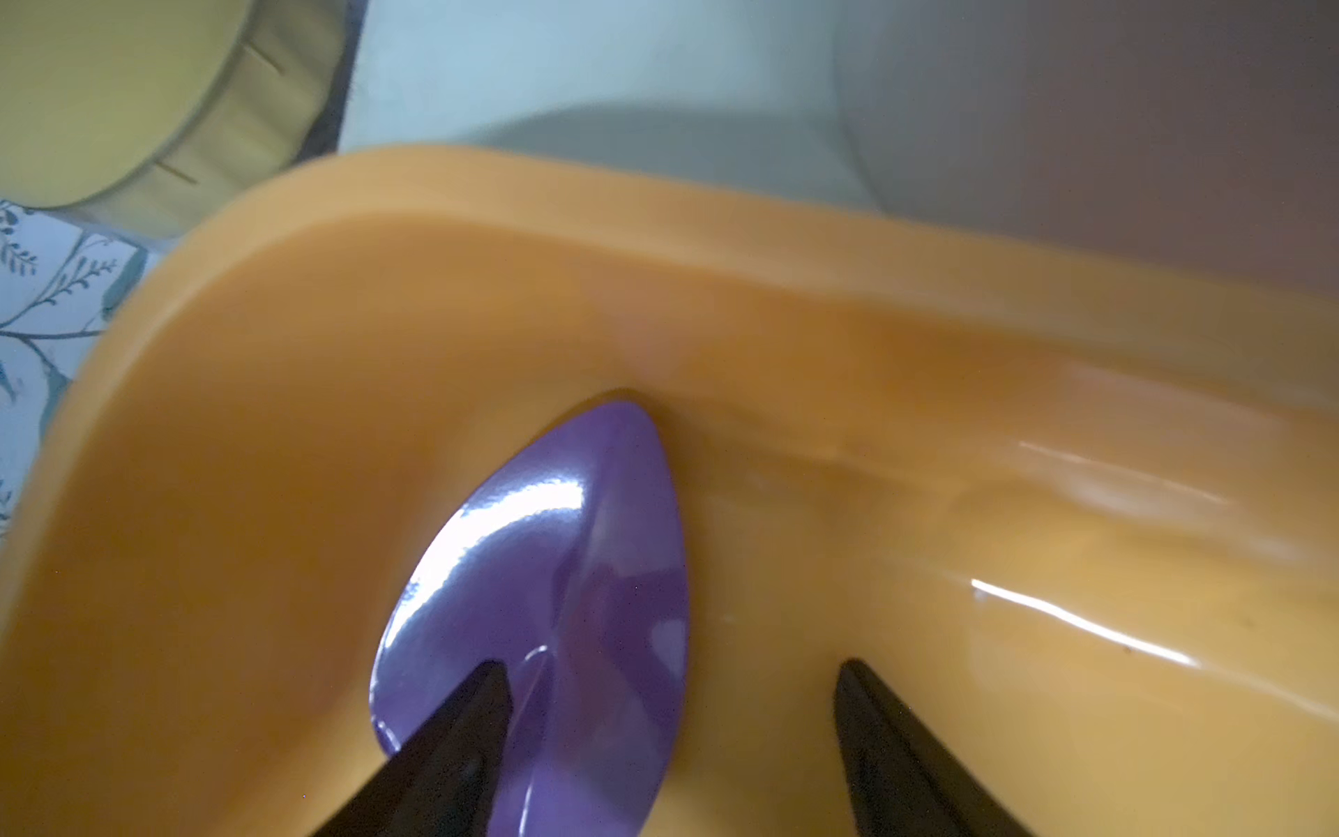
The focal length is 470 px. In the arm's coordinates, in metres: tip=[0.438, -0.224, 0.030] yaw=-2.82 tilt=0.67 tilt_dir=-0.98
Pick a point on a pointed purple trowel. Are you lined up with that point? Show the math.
Pointed purple trowel: at (551, 577)
Going straight down, the gripper lands at: (669, 682)
Error right in the image ≈ -0.023 m
Error up in the image ≈ 0.019 m
Image right, in the arm's axes = (cos(yaw), sin(yaw)) = (cos(-2.82), sin(-2.82)) = (-0.949, -0.316)
Image up, in the arm's axes = (-sin(yaw), cos(yaw)) = (0.316, -0.949)
Move = error right · image right + error up · image up = -0.023 · (-0.949, -0.316) + 0.019 · (0.316, -0.949) = (0.028, -0.011) m
New position = tip + move = (0.438, -0.224) + (0.028, -0.011) = (0.466, -0.235) m
Length of the move = √(0.028² + (-0.011)²) = 0.030 m
Lined up (within 0.02 m)? 0.030 ≥ 0.02, so no
